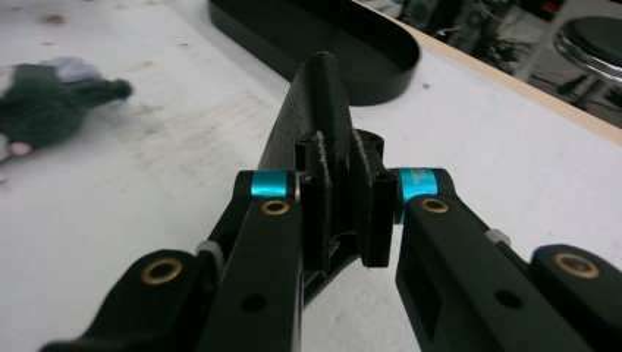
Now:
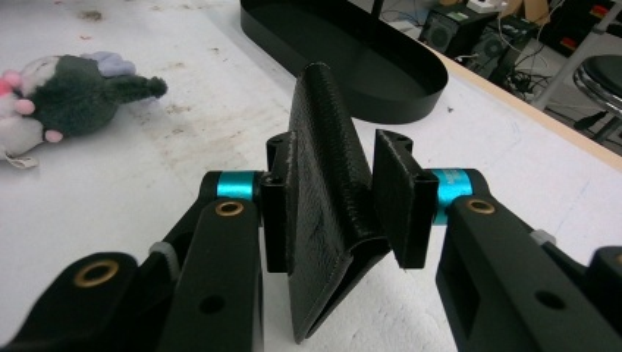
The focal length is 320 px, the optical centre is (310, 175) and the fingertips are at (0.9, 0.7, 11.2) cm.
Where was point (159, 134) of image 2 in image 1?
[131, 136]
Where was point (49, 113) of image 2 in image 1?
[11, 125]
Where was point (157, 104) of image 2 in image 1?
[127, 106]
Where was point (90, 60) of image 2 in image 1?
[48, 67]
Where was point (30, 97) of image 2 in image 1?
out of view
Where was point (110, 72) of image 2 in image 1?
[71, 78]
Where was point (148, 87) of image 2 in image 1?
[113, 89]
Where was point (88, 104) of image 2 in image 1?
[51, 113]
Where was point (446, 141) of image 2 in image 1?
[423, 118]
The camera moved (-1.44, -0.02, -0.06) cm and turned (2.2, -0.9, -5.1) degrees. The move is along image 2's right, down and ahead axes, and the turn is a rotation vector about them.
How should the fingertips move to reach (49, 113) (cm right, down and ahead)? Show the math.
Match in image 1: (11, 125)
Lens distortion: small
With the camera's turn undone = (11, 125) rotated by (-2.2, 0.9, 5.1) degrees = (27, 113)
Parallax in x = 27 - 49 = -22 px
Pixels from centre = 27 - 310 = -283 px
Depth = (focal length * move right - pixels from centre * move ahead) / parallax = (320 * (-1.44) - (-283) * (-0.06)) / (-22) = (-460.8 - 16.98) / (-22) = -477.78 / (-22) = 21.7 cm
Right of the camera ≈ -17.9 cm
Down from the camera ≈ -4.3 cm
Offset = (right, down, depth) - fingertips = (-17.9, -4.3, 21.7) - (0.9, 0.7, 11.2) = (-18.8, -5.0, 10.5) cm
Between the fingers? no
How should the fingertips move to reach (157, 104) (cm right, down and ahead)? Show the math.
Match in image 1: (127, 106)
Lens distortion: small
With the camera's turn undone = (127, 106) rotated by (-2.2, 0.9, 5.1) degrees = (141, 104)
Parallax in x = 141 - 157 = -16 px
Pixels from centre = 141 - 310 = -169 px
Depth = (focal length * move right - pixels from centre * move ahead) / parallax = (320 * (-1.44) - (-169) * (-0.06)) / (-16) = (-460.8 - 10.14) / (-16) = -470.94 / (-16) = 29.4 cm
Right of the camera ≈ -14.2 cm
Down from the camera ≈ -6.6 cm
Offset = (right, down, depth) - fingertips = (-14.2, -6.6, 29.4) - (0.9, 0.7, 11.2) = (-15.1, -7.3, 18.2) cm
Between the fingers? no
